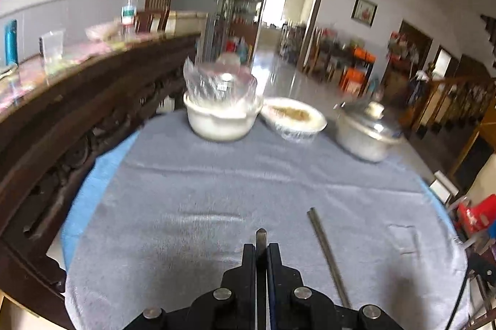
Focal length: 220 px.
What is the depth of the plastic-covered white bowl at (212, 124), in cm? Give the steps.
Real size: about 14.7 cm
Opposite edges: (187, 115), (253, 124)
Size in pixels = sqrt((253 - 187)^2 + (124 - 115)^2) = 67 px
Distance from the camera = focal length * real size / size in pixels = 220 * 14.7 / 67 = 48.3 cm
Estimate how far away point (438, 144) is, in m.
2.20
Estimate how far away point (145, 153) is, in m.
0.41
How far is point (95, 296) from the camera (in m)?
0.20
